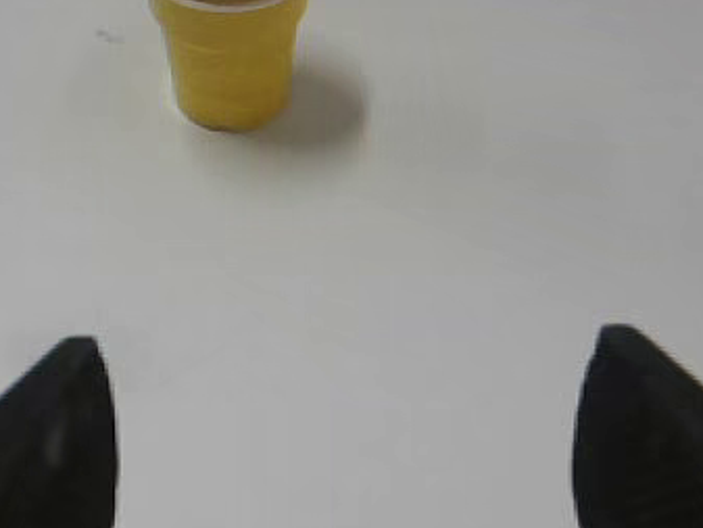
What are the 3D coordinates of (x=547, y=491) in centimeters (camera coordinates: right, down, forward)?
(6.4, 7.3, 33.7)

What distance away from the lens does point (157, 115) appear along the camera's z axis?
0.412m

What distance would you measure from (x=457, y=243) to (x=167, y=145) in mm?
121

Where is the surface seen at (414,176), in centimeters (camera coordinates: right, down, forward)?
(2.5, -3.5, 40.3)

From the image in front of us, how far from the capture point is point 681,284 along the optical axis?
1.260 feet

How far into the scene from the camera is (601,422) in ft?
0.369

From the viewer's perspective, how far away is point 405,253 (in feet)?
1.259

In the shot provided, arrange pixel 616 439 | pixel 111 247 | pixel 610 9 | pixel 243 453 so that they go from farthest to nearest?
pixel 610 9, pixel 111 247, pixel 243 453, pixel 616 439

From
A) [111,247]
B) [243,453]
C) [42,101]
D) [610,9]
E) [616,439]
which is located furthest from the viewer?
[610,9]

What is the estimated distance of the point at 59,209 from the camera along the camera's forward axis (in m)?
0.384

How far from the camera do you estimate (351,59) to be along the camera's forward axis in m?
0.437

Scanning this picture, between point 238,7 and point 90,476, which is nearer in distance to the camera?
point 90,476

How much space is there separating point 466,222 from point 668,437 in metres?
0.300

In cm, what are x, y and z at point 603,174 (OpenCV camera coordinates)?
(10.2, -3.6, 41.0)

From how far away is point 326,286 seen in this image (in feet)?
1.226

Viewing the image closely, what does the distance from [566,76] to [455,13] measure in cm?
5.9

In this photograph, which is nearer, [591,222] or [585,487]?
[585,487]

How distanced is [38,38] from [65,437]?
0.364m

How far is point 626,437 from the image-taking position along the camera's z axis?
0.106 metres

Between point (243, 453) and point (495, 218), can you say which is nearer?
point (243, 453)

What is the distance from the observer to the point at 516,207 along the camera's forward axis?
0.398 meters

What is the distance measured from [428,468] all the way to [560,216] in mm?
118

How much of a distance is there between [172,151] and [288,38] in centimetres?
6.7
